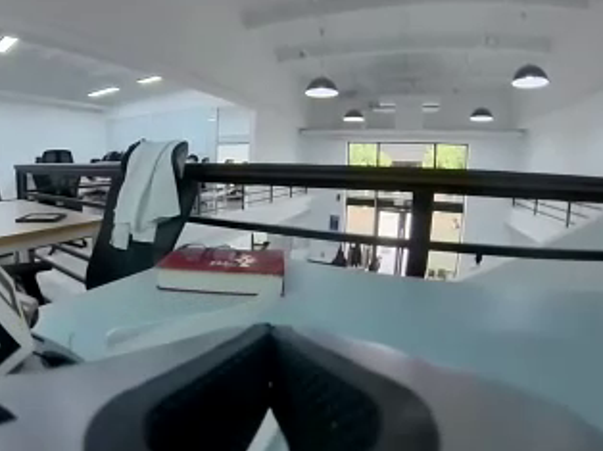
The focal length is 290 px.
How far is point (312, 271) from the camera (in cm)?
71.7
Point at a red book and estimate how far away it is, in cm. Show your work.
Pixel: (223, 265)
Edges: (156, 268), (283, 274)
Size in the image = sqrt((283 - 156)^2 + (274 - 268)^2) = 127 px
Real size: about 27.0 cm
Depth = focal length * real size / size in the image = 290 * 27.0 / 127 = 61.7 cm
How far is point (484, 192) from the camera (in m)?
0.744
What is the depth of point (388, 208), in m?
6.916
